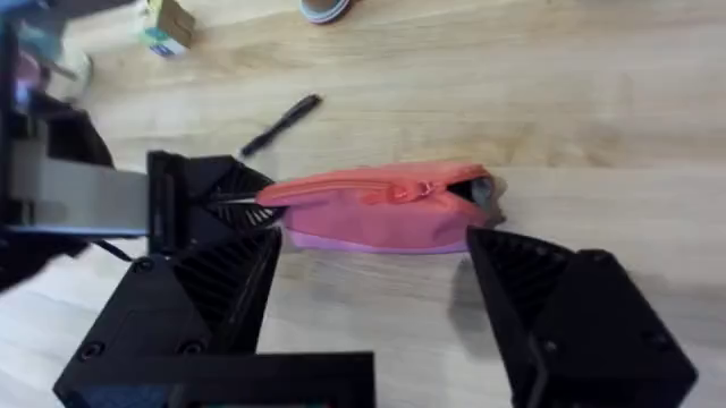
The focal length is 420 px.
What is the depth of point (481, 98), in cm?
42.3
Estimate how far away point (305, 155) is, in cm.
51.0
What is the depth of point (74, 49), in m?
0.855
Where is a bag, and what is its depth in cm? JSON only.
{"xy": [394, 209], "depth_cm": 34.5}
